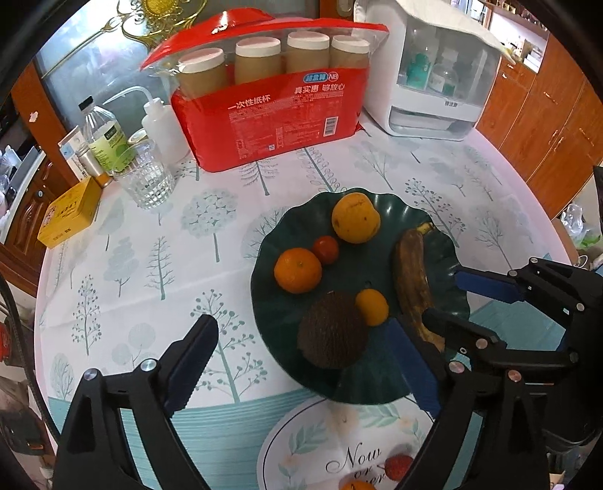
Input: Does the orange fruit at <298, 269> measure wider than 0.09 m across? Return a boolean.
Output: false
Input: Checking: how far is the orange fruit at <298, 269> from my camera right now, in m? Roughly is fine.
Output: 0.22 m
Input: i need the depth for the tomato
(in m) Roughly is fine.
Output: 0.24 m
